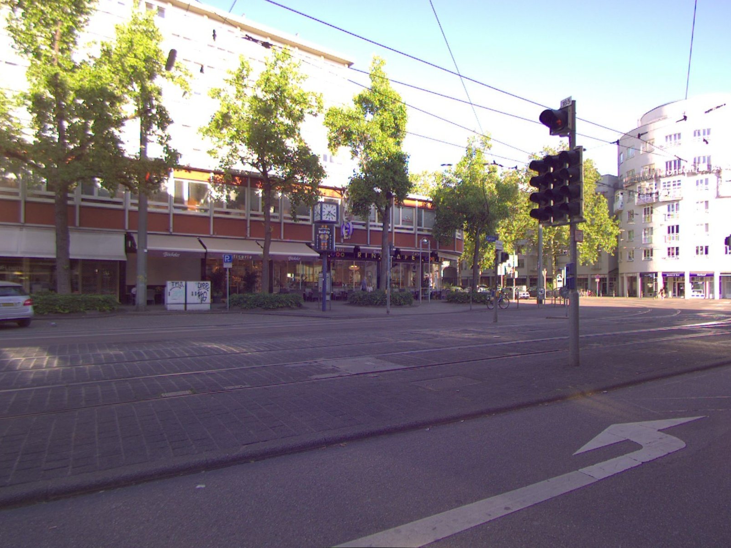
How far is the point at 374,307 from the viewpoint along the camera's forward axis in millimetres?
24749

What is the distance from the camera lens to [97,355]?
805cm

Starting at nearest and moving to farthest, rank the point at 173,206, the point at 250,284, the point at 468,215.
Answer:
the point at 173,206, the point at 250,284, the point at 468,215

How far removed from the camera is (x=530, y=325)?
13.9 meters

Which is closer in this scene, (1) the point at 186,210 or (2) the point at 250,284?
(1) the point at 186,210

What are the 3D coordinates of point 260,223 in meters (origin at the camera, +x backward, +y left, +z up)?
(-29.11, 6.74, 3.10)

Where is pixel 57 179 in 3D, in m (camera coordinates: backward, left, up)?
(-18.81, 12.66, 3.75)

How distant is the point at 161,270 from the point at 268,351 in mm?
21989

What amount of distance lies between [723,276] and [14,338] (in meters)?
73.7

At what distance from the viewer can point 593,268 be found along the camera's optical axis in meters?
74.6

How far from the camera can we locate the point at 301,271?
36.8 m

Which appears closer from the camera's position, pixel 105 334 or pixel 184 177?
pixel 105 334

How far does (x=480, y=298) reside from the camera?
31.9 metres

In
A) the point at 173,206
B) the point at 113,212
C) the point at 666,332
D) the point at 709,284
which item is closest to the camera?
the point at 666,332

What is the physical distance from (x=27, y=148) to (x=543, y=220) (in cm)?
2266

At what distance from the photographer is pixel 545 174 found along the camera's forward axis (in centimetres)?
748

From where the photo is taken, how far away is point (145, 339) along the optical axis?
34.9ft

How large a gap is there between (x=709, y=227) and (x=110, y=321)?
6648cm

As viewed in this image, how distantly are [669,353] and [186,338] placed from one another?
10259 mm

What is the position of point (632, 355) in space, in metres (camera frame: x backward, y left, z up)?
(-8.09, -4.87, -1.44)

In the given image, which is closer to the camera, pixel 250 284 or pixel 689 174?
pixel 250 284

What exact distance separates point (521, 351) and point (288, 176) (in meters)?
19.7

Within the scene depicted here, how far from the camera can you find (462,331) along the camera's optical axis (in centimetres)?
1234
